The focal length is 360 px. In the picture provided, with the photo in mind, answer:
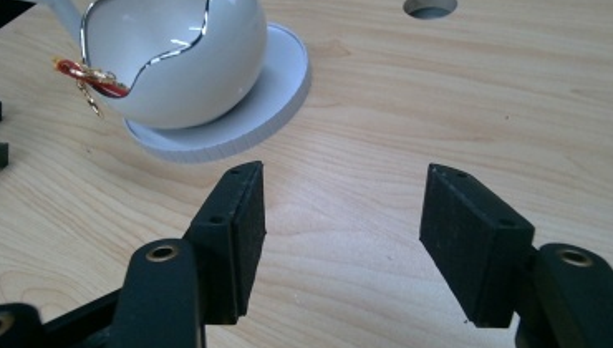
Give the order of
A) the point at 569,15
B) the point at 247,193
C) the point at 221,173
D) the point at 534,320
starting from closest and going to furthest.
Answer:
the point at 534,320
the point at 247,193
the point at 221,173
the point at 569,15

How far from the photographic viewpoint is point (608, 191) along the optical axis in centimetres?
20.2

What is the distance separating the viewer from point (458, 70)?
0.283m

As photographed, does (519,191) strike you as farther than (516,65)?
No

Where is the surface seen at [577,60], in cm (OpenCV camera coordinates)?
(20.4, -8.5, 26.5)

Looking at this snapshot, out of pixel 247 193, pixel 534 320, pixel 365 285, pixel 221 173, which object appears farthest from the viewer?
pixel 221 173

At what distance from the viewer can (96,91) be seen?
0.238 m

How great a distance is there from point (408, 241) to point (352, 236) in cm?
3.3

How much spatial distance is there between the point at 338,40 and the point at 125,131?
0.210m

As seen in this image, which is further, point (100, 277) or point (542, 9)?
point (542, 9)

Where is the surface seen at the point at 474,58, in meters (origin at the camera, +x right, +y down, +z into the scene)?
(0.136, -0.093, 0.287)

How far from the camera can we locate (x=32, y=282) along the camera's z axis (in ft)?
0.800

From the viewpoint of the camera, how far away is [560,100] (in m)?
0.246

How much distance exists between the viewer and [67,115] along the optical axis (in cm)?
35.3

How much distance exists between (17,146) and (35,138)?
0.017 m

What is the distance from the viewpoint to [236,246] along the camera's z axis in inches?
3.00

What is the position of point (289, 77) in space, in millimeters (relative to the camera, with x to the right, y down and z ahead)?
(-14, -79, 296)

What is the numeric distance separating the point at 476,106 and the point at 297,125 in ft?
0.435

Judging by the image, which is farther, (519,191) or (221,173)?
(221,173)

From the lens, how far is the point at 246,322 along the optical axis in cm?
20.0

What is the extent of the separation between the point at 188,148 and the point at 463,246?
22.9 cm

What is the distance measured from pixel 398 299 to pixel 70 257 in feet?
0.723

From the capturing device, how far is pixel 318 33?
13.73 inches
